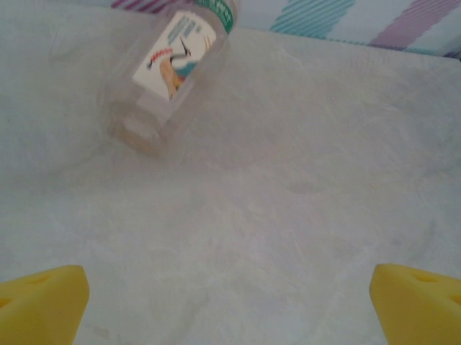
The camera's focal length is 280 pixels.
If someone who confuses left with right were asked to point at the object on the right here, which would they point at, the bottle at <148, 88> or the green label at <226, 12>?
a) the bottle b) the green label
a

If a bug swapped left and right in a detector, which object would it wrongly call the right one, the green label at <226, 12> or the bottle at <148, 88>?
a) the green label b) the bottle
b

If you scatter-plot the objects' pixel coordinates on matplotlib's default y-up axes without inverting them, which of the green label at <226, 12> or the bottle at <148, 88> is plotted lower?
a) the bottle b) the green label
b

